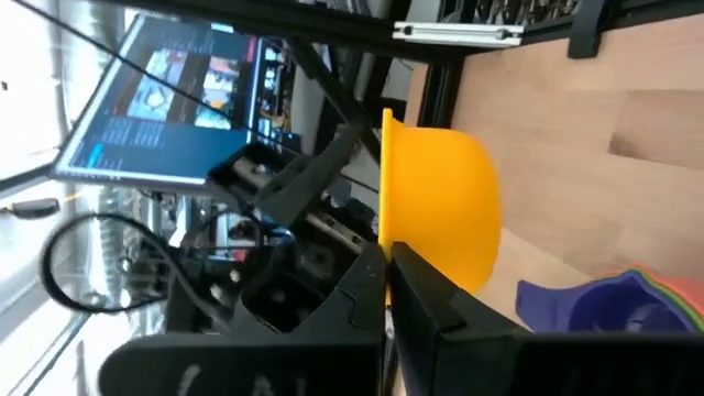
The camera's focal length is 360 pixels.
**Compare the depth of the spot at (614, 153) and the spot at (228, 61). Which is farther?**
the spot at (228, 61)

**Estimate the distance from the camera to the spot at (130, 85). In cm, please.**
approximately 96.1 cm

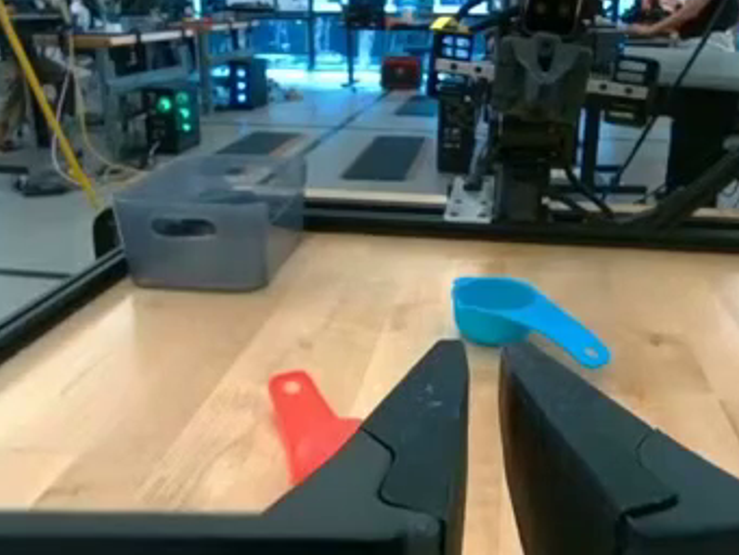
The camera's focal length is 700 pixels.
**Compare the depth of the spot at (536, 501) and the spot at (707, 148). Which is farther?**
the spot at (707, 148)

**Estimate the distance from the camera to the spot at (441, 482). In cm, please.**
approximately 6.5 cm

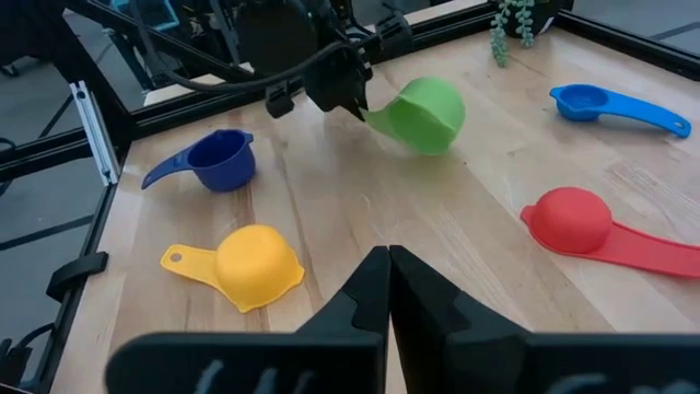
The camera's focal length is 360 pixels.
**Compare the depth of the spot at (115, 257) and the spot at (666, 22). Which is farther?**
the spot at (666, 22)

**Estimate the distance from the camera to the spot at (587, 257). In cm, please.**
approximately 27.8 cm

